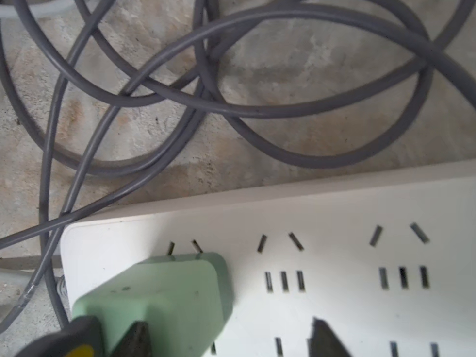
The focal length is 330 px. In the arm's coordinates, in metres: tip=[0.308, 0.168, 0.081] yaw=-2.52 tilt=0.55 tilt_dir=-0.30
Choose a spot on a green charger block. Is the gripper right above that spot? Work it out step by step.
Green charger block: at (172, 292)
Going straight down, the gripper lands at: (259, 281)
Offset right in the picture: about -0.018 m
Offset up in the picture: about 0.009 m, ignoring height (the point only appears below the landing spot because of the viewpoint)
Picture right, in the arm's axes = (cos(yaw), sin(yaw)) = (cos(-2.52), sin(-2.52)) = (-0.813, -0.582)
Picture up, in the arm's axes = (-sin(yaw), cos(yaw)) = (0.582, -0.813)
Move = offset right * picture right + offset up * picture up = -0.018 * (-0.813, -0.582) + 0.009 * (0.582, -0.813) = (0.020, 0.003) m
Goal = tip + move = (0.308, 0.168) + (0.020, 0.003) = (0.328, 0.171) m
Distance to move = sqrt(0.020^2 + 0.003^2) = 0.02022 m
Lined up (within 0.02 m)? 0.02022 >= 0.02, so no
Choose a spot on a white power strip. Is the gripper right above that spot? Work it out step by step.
White power strip: at (392, 254)
Going straight down, the gripper lands at: (259, 281)
Offset right in the picture: about 0.047 m
Offset up in the picture: about 0.016 m
Picture right, in the arm's axes = (cos(yaw), sin(yaw)) = (cos(-2.52), sin(-2.52)) = (-0.813, -0.582)
Picture up, in the arm's axes = (-sin(yaw), cos(yaw)) = (0.582, -0.813)
Move = offset right * picture right + offset up * picture up = 0.047 * (-0.813, -0.582) + 0.016 * (0.582, -0.813) = (-0.029, -0.040) m
Goal = tip + move = (0.308, 0.168) + (-0.029, -0.040) = (0.279, 0.128) m
Distance to move = sqrt((-0.029)^2 + (-0.040)^2) = 0.049 m
Lined up (within 0.02 m)? 0.049 >= 0.02, so no
